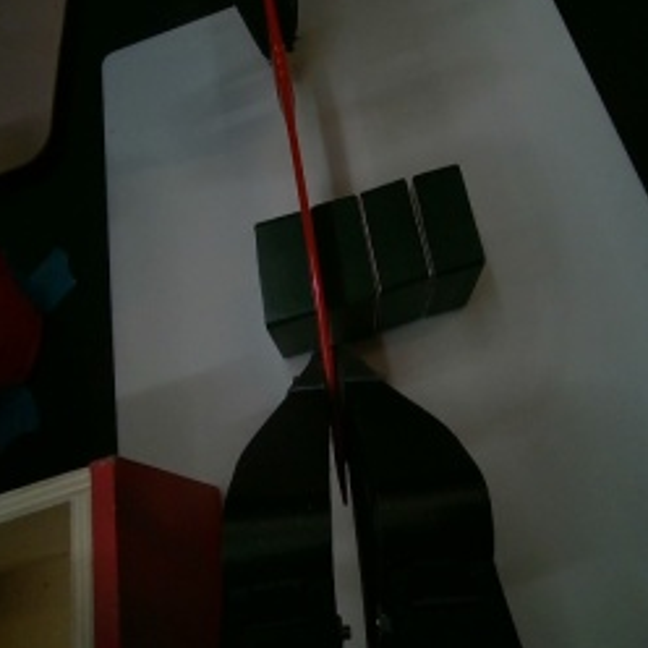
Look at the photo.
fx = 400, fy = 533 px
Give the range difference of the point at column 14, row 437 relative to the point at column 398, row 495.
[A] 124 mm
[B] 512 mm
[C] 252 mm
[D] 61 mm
[A]
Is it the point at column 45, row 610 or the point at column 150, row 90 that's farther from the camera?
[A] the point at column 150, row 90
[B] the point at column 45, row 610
[A]
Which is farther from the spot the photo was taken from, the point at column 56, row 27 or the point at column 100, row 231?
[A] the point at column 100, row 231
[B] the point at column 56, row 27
[B]
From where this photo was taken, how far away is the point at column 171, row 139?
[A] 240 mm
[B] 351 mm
[A]
